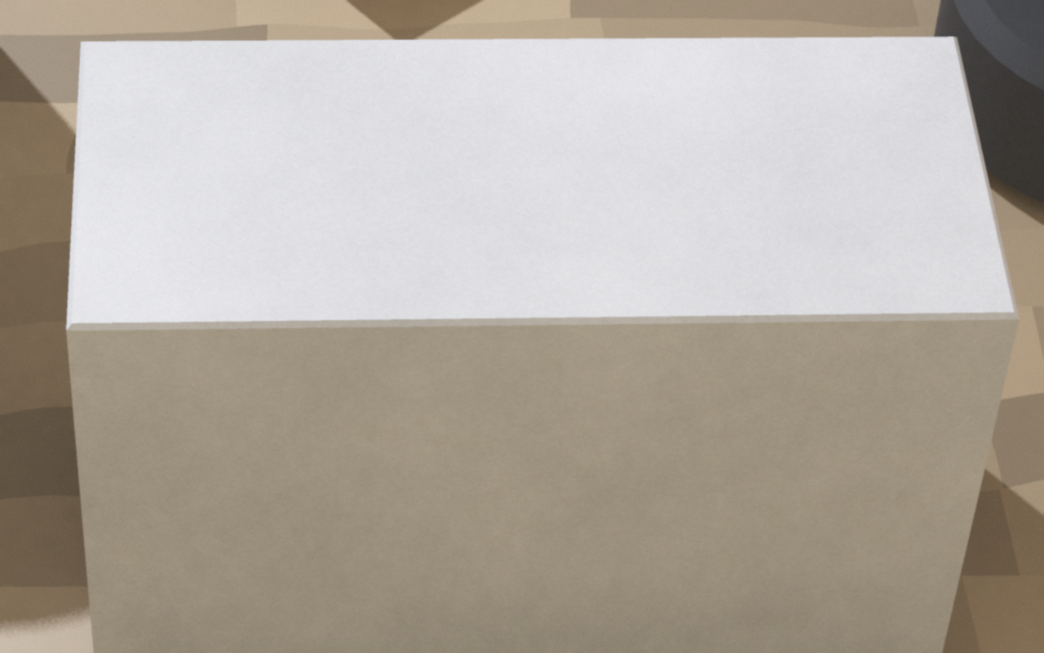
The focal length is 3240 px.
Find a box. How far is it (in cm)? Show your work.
Position in the image: (531, 344)
Edges: (68, 344), (1012, 344)
Apparent size = 1012 - 68 = 944 px
True size ~ 14.3 cm
Depth = focal length * true size / apparent size = 3240 * 14.3 / 944 = 49.1 cm
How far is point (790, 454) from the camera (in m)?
0.51
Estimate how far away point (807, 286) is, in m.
0.49
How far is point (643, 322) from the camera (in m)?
0.49
